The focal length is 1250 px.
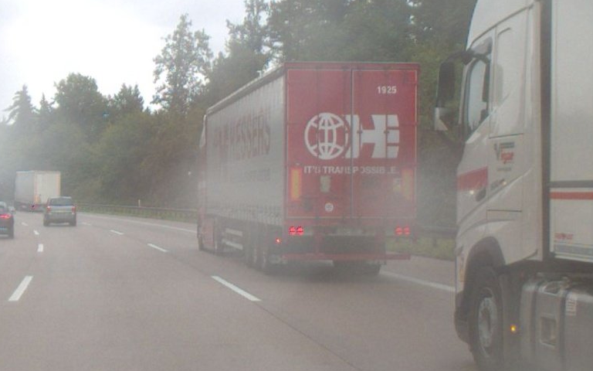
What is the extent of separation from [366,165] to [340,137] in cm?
66

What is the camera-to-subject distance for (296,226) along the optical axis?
22.6 meters

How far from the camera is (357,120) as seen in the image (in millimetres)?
22676

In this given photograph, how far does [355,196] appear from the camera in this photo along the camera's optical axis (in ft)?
74.6

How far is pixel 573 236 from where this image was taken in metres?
9.55

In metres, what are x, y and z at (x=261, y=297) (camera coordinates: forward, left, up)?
(19.78, 0.56, -1.69)

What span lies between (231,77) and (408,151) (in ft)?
11.4

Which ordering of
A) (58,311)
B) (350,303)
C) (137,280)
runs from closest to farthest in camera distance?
(58,311), (350,303), (137,280)

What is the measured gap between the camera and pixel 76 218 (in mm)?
67720

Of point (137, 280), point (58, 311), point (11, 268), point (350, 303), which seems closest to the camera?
point (58, 311)

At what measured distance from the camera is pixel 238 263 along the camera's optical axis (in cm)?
2247

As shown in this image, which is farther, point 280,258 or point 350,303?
point 280,258

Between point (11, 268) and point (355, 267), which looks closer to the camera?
point (355, 267)

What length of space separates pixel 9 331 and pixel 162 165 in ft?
26.2

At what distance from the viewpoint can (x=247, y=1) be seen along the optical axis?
2237 centimetres

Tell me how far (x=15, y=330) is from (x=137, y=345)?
6.51ft

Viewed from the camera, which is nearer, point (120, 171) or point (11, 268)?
point (120, 171)

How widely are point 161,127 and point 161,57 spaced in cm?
121

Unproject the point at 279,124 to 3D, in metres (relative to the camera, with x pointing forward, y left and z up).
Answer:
(22.59, 0.32, 1.04)

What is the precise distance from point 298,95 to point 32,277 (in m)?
6.60

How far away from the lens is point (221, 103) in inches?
884

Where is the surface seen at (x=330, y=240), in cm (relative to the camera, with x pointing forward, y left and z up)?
(2272, -60, -95)

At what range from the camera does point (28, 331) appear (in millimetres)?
14584
